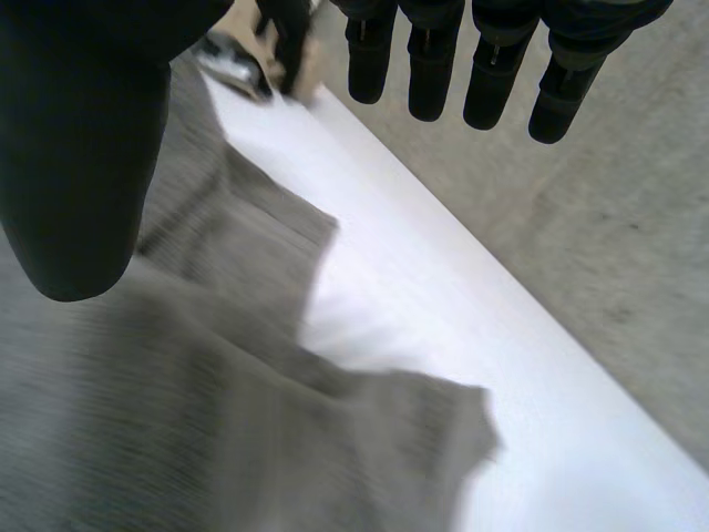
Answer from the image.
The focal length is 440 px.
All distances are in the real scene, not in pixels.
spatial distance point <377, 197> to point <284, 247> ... 24.4 cm
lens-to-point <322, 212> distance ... 46.4 cm
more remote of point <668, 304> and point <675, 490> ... Point <668, 304>
